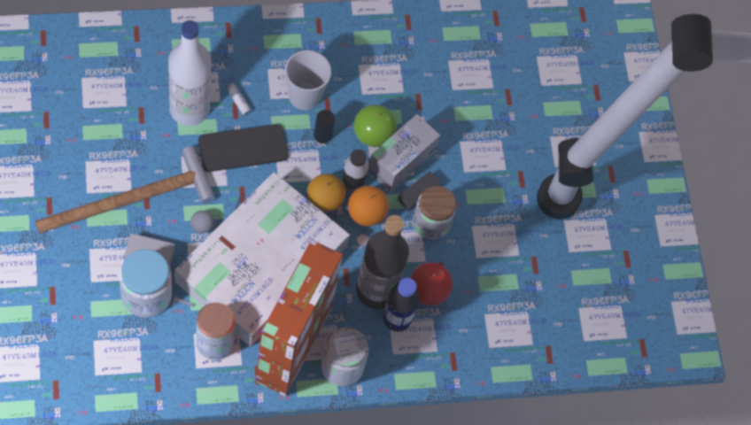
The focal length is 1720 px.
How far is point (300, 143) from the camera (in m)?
3.247
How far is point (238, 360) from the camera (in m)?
3.058
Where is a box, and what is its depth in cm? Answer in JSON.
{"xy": [403, 152], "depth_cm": 318.0}
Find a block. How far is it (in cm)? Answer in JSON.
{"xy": [417, 190], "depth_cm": 320.8}
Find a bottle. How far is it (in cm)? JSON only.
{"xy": [401, 305], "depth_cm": 300.5}
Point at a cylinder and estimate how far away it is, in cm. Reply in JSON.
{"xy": [324, 127], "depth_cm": 318.9}
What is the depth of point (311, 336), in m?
2.991
